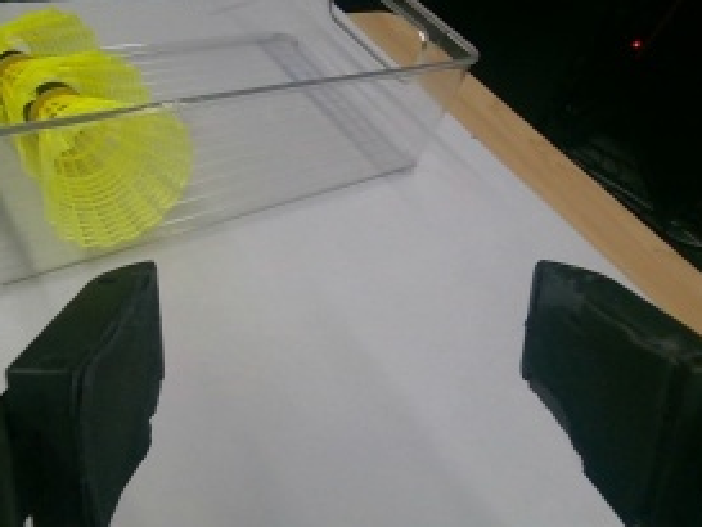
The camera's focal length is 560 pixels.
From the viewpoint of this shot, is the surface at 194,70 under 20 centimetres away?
No.
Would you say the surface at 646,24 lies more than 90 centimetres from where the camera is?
Yes.
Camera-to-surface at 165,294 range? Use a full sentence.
From the lens, the surface at 165,294 is about 23.3 centimetres away.
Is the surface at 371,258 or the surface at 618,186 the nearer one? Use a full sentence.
Comparing the surface at 371,258 with the surface at 618,186, the nearer to the camera is the surface at 371,258.
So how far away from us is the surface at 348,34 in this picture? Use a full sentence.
The range from the camera to the surface at 348,34 is 41.4 centimetres.
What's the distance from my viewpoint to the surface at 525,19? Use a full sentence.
Measured from the camera, the surface at 525,19 is 143.4 centimetres away.
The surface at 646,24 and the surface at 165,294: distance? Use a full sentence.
In the real scene, the surface at 646,24 and the surface at 165,294 are separated by 185.8 centimetres, point to point.
